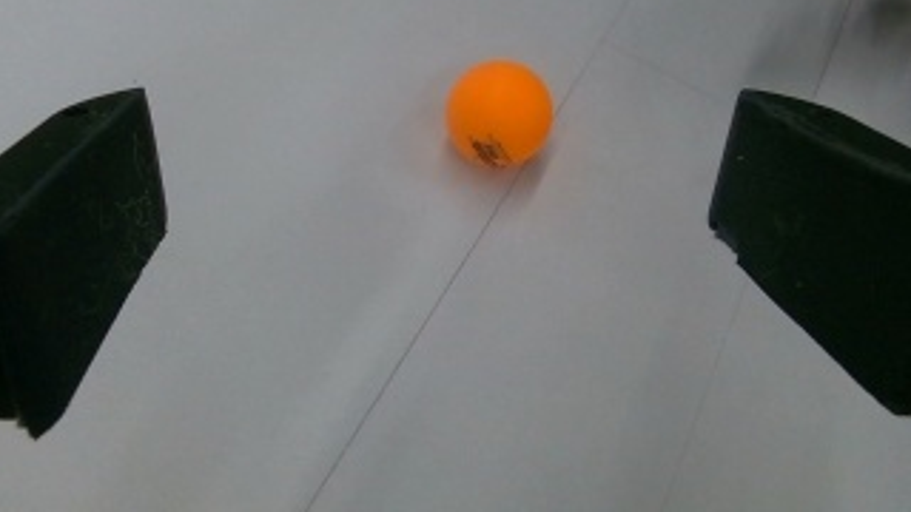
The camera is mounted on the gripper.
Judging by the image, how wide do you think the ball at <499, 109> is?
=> 3.9 centimeters.
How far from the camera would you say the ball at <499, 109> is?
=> 21.7 centimeters.
